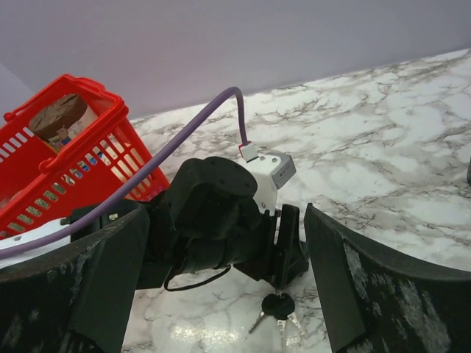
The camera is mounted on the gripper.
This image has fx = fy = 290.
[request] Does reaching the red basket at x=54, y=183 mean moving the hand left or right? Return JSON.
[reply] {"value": "left"}
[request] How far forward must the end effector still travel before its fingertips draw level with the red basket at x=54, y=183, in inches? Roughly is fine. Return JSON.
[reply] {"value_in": 8}
